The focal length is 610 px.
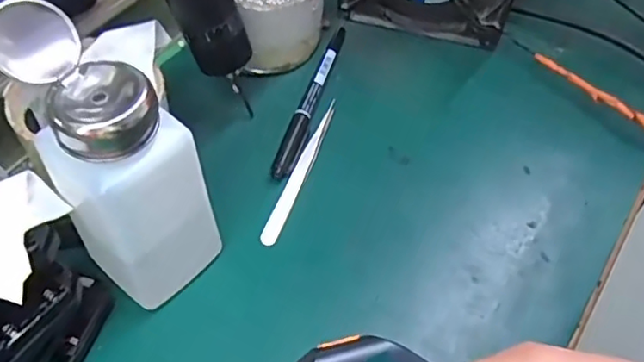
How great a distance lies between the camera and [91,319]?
298 millimetres

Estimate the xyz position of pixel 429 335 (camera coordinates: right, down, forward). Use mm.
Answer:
(55, 79, 311)

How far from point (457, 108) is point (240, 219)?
0.172 meters

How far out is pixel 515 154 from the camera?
1.266ft

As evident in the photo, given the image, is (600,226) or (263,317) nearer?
(263,317)

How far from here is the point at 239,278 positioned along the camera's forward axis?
1.067ft

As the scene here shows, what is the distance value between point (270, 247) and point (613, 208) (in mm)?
205

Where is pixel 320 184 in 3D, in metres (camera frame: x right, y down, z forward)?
(-0.001, 0.002, 0.359)

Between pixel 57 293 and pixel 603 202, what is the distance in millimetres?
305

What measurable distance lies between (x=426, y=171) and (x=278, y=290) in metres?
0.123

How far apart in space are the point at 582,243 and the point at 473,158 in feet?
0.269

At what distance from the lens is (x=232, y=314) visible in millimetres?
313

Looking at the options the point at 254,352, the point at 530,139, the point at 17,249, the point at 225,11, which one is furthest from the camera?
the point at 530,139

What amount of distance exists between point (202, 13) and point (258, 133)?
0.087 metres

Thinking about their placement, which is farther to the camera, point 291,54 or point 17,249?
point 291,54

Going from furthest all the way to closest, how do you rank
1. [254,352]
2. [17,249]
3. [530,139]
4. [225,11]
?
[530,139] → [225,11] → [254,352] → [17,249]

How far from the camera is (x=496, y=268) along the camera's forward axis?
0.335m

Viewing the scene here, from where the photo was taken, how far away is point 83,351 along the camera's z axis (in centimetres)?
29.2

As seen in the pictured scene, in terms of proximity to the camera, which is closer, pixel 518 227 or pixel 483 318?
pixel 483 318

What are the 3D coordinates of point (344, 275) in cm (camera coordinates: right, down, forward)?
(1.2, 5.1, 32.8)

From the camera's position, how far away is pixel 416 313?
318 mm

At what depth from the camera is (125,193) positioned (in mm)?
241

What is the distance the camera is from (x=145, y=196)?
0.248 metres
